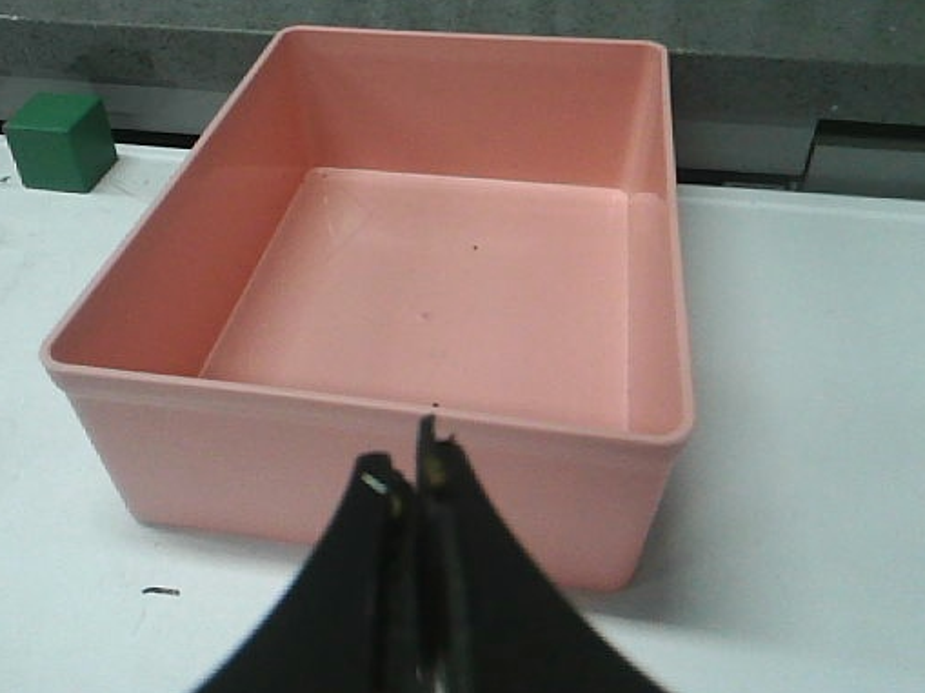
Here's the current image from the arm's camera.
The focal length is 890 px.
Operator: Left or right: which way does the green cube at (60, 139) travel to reach the pink bin at (411, 226) in this shot?
[A] right [B] left
Robot: [A] right
Operator: Can you confirm whether the green cube at (60, 139) is narrower than 4 cm?
[A] No [B] Yes
Robot: [A] No
